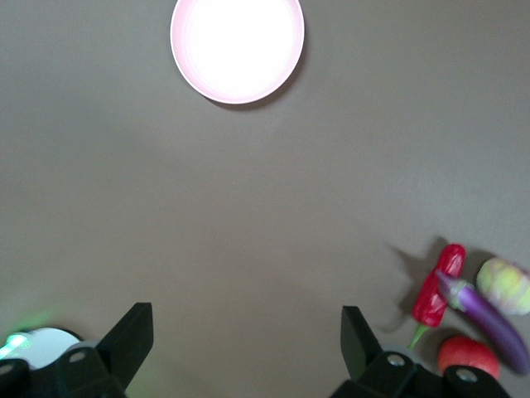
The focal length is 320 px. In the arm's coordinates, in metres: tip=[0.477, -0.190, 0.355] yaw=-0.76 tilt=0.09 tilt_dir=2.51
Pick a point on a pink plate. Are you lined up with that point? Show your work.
Pink plate: at (236, 49)
Where the gripper would land: (281, 218)
Error right in the image ≈ -0.064 m
Error up in the image ≈ 0.261 m
Image right, in the arm's axes = (cos(yaw), sin(yaw)) = (cos(-0.76), sin(-0.76)) = (0.725, -0.689)
Image up, in the arm's axes = (-sin(yaw), cos(yaw)) = (0.689, 0.725)
Move = error right × image right + error up × image up = -0.064 × (0.725, -0.689) + 0.261 × (0.689, 0.725) = (0.133, 0.233) m
Goal = tip + move = (0.477, -0.190) + (0.133, 0.233) = (0.610, 0.043) m
Length of the move = √(0.133² + 0.233²) = 0.268 m
Lined up (within 0.02 m)? 0.268 ≥ 0.02, so no
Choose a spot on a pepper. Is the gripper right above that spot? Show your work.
Pepper: at (431, 304)
Where the gripper would land: (281, 218)
Error right in the image ≈ 0.224 m
Error up in the image ≈ -0.125 m
Image right, in the arm's axes = (cos(yaw), sin(yaw)) = (cos(-0.76), sin(-0.76)) = (0.725, -0.689)
Image up, in the arm's axes = (-sin(yaw), cos(yaw)) = (0.689, 0.725)
Move = error right × image right + error up × image up = 0.224 × (0.725, -0.689) + (-0.125) × (0.689, 0.725) = (0.076, -0.245) m
Goal = tip + move = (0.477, -0.190) + (0.076, -0.245) = (0.553, -0.435) m
Length of the move = √(0.076² + (-0.245)²) = 0.257 m
Lined up (within 0.02 m)? 0.257 ≥ 0.02, so no
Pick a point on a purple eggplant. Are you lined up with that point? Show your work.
Purple eggplant: at (459, 292)
Where the gripper would land: (281, 218)
Error right in the image ≈ 0.244 m
Error up in the image ≈ -0.091 m
Image right, in the arm's axes = (cos(yaw), sin(yaw)) = (cos(-0.76), sin(-0.76)) = (0.725, -0.689)
Image up, in the arm's axes = (-sin(yaw), cos(yaw)) = (0.689, 0.725)
Move = error right × image right + error up × image up = 0.244 × (0.725, -0.689) + (-0.091) × (0.689, 0.725) = (0.114, -0.234) m
Goal = tip + move = (0.477, -0.190) + (0.114, -0.234) = (0.591, -0.424) m
Length of the move = √(0.114² + (-0.234)²) = 0.260 m
Lined up (within 0.02 m)? 0.260 ≥ 0.02, so no
